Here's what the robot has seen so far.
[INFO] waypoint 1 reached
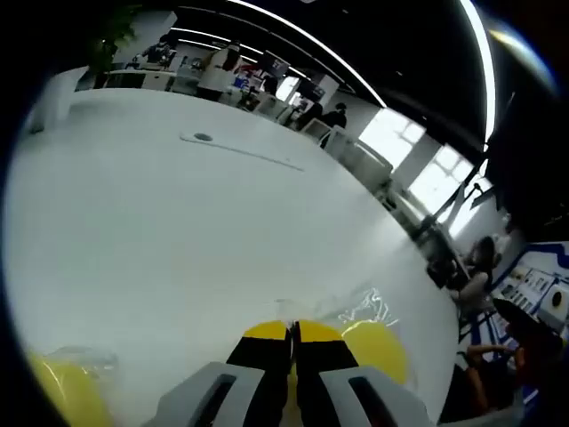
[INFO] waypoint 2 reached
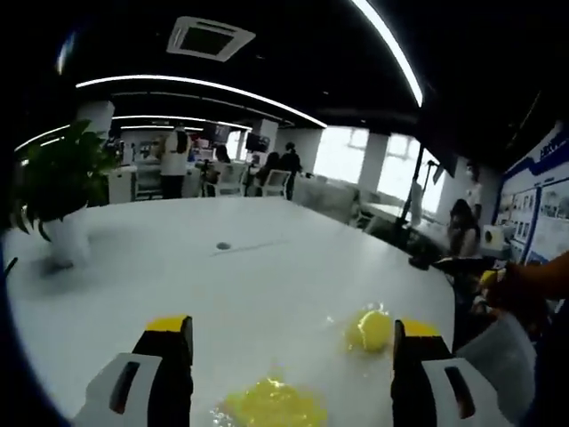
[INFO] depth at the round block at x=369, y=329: 10.0in
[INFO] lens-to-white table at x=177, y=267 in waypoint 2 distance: 13.9in
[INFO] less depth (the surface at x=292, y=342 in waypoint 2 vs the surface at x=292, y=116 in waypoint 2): the surface at x=292, y=342 in waypoint 2
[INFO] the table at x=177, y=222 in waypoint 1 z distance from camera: 5.8in
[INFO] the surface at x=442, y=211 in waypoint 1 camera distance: 26.2in
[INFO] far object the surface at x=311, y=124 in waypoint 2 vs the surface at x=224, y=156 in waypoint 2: the surface at x=311, y=124 in waypoint 2
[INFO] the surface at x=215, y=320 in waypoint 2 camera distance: 10.1in
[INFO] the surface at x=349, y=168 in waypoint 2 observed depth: 195.7in
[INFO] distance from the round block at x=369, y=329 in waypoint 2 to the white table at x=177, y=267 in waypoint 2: 15.6in
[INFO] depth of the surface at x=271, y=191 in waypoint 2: 122.1in
